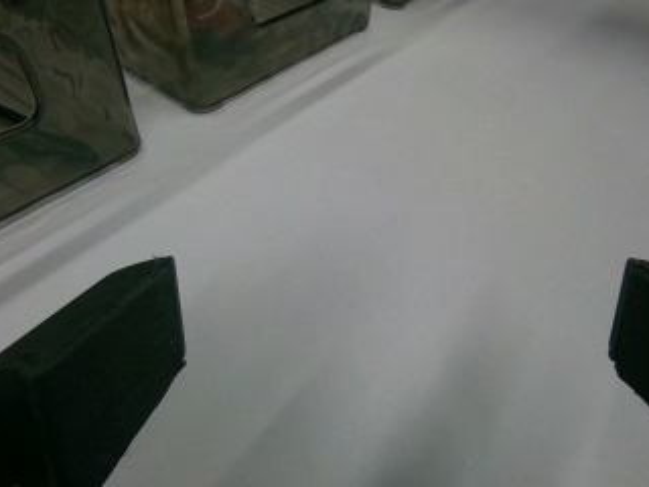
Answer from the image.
the surface at x=534, y=455 depth: 12.6 cm
the surface at x=191, y=41 distance to camera: 19.4 cm
the surface at x=337, y=228 distance to camera: 17.9 cm
